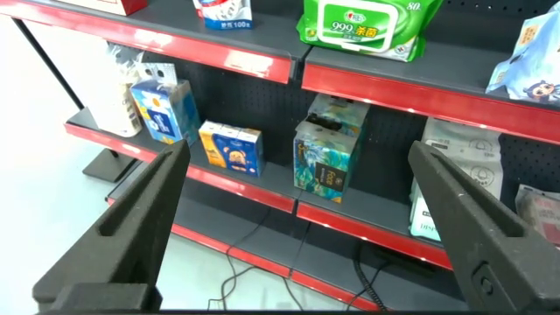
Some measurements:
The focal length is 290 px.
How far apart, point to point, are the dark teal carton at (328, 143) and the blue box at (162, 110)?
(A) 63.7 centimeters (B) 45.1 centimeters (C) 89.9 centimeters
Answer:
B
Which is further off, the dark teal carton at (328, 143) or the spot at pixel (228, 188)?
(A) the dark teal carton at (328, 143) (B) the spot at pixel (228, 188)
Answer:
B
Could you estimate how far the blue box at (162, 110) is from the camera?
(A) 75.4 centimeters (B) 147.8 centimeters
Answer:
A
is the spot at pixel (531, 183) further away than 30 centimeters from cam
(A) Yes (B) No
Answer:
A
Tell me which of the spot at pixel (398, 45) and the spot at pixel (329, 173) sits nearer to the lens.
(A) the spot at pixel (398, 45) (B) the spot at pixel (329, 173)
Answer:
A
Depth reading at the spot at pixel (199, 297)?
(A) 107.2 centimeters (B) 52.7 centimeters (C) 442.9 centimeters (D) 217.9 centimeters
Answer:
A
How far off is the spot at pixel (42, 220) from whoever took this picture?
(A) 123.2 centimeters (B) 216.1 centimeters (C) 665.6 centimeters (D) 379.3 centimeters
Answer:
A
